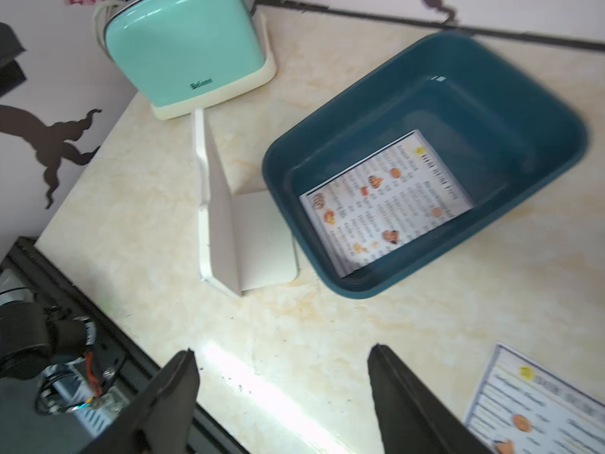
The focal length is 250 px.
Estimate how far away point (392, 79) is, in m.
0.402
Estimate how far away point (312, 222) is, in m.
0.409
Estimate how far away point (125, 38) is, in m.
0.403
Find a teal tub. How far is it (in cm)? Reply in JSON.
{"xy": [499, 117], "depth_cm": 37.1}
